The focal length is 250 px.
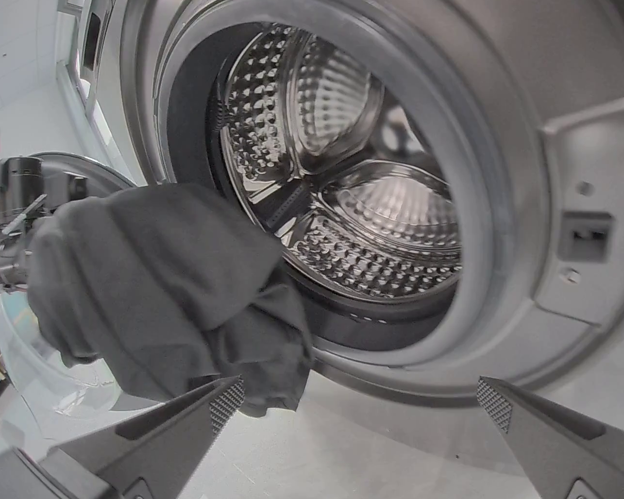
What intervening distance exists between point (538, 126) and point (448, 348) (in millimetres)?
145

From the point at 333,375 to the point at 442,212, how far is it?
322 mm

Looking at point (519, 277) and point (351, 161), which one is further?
point (351, 161)

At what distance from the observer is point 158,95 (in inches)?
7.08

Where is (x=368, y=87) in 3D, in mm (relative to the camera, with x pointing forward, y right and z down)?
(342, 80, -251)

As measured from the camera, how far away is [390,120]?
34.4 centimetres

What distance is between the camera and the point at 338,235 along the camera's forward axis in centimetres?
52.5

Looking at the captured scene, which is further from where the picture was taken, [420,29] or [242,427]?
[242,427]

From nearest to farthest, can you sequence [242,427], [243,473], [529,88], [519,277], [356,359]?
[529,88]
[519,277]
[356,359]
[243,473]
[242,427]

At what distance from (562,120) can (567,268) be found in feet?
0.207

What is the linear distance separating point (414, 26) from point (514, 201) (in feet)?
0.249

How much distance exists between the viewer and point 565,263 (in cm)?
7.4

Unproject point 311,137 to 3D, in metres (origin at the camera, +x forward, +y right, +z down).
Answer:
(0.492, -0.005, -0.228)

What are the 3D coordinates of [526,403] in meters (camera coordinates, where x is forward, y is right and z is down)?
(0.054, 0.066, 0.050)

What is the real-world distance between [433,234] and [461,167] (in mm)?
384

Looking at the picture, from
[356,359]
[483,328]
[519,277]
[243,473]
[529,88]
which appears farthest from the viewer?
[243,473]

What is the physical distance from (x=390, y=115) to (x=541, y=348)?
354 millimetres

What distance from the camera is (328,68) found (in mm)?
381

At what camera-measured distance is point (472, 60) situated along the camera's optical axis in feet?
0.203

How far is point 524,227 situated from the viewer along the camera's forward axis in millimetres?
80

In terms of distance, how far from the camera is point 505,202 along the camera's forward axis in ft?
0.263

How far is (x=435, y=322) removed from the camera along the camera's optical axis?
7.47 inches

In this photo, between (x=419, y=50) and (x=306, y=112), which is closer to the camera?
(x=419, y=50)
